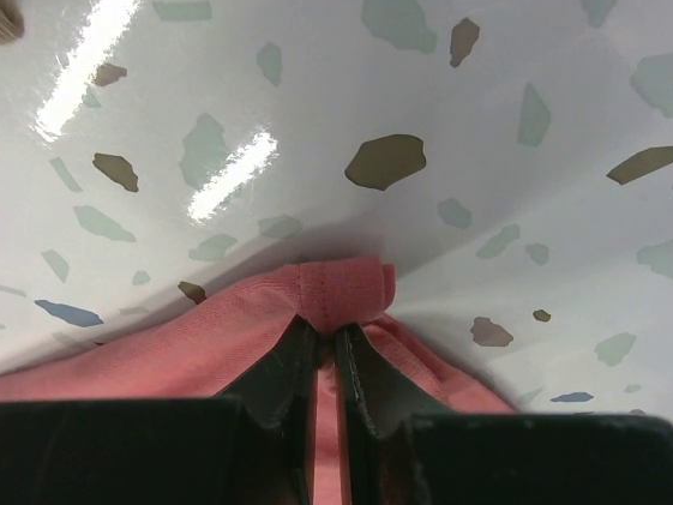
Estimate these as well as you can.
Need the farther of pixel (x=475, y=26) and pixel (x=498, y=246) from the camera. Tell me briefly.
Of pixel (x=475, y=26) and pixel (x=498, y=246), the one with the larger depth is pixel (x=498, y=246).
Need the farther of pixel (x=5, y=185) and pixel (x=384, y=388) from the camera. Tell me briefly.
Of pixel (x=5, y=185) and pixel (x=384, y=388), the one with the larger depth is pixel (x=5, y=185).
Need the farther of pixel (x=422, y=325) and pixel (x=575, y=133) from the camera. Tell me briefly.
Of pixel (x=422, y=325) and pixel (x=575, y=133), the one with the larger depth is pixel (x=422, y=325).
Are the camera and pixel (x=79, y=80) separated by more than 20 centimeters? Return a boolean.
False
